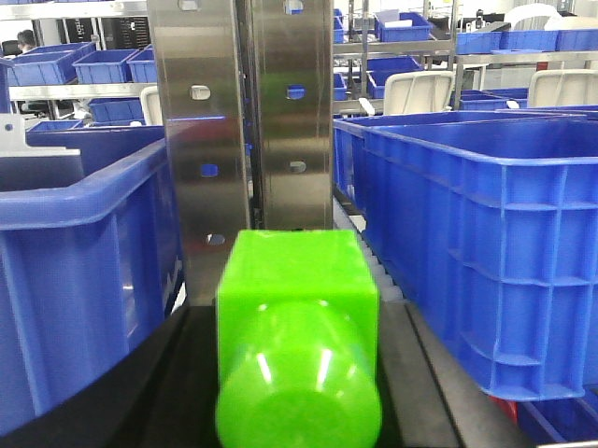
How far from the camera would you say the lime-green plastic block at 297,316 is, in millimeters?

83

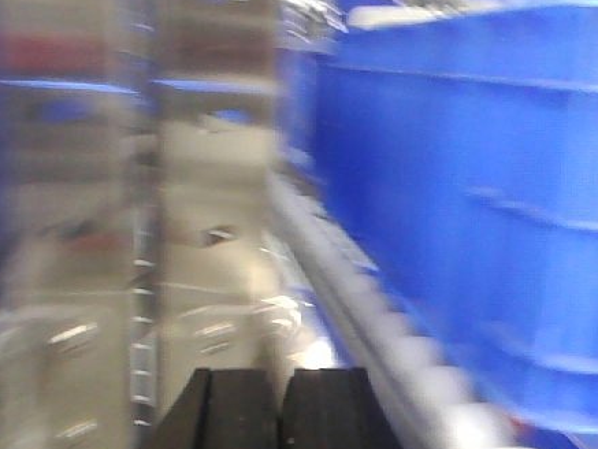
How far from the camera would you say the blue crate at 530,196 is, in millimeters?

275

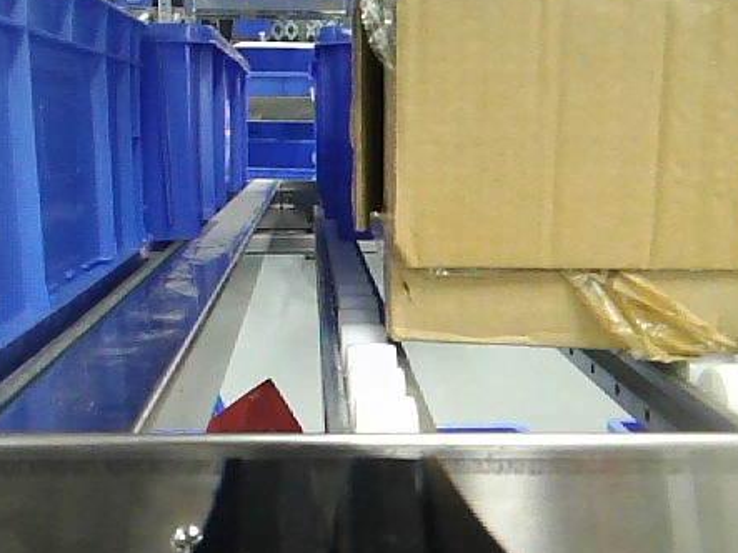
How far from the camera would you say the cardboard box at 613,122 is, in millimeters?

322

